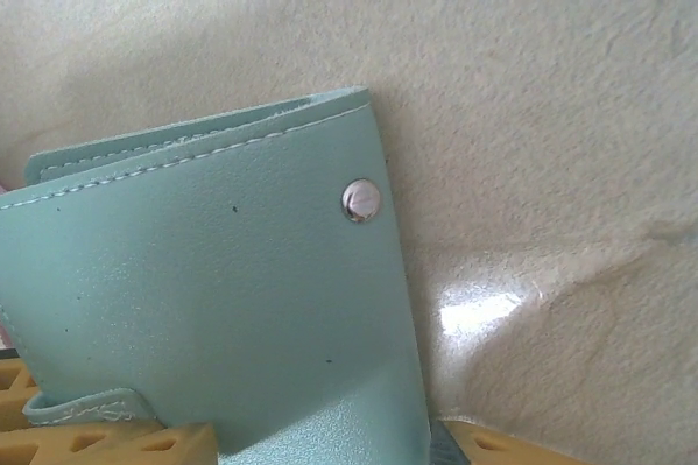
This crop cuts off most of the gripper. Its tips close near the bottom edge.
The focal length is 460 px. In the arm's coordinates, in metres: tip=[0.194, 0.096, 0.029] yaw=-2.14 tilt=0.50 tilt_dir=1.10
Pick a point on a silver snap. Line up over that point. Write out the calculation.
Silver snap: at (361, 198)
Going straight down, the gripper lands at: (332, 451)
Gap right in the image ≈ 0.001 m
Gap up in the image ≈ 0.052 m
Image right, in the arm's axes = (cos(yaw), sin(yaw)) = (cos(-2.14), sin(-2.14)) = (-0.539, -0.842)
Image up, in the arm's axes = (-sin(yaw), cos(yaw)) = (0.842, -0.539)
Move = gap right × image right + gap up × image up = 0.001 × (-0.539, -0.842) + 0.052 × (0.842, -0.539) = (0.043, -0.029) m
Target = tip + move = (0.194, 0.096) + (0.043, -0.029) = (0.237, 0.067) m
Distance to move = √(0.043² + (-0.029)²) = 0.052 m
Lined up to begin with (within 0.02 m)? 0.052 ≥ 0.02, so no
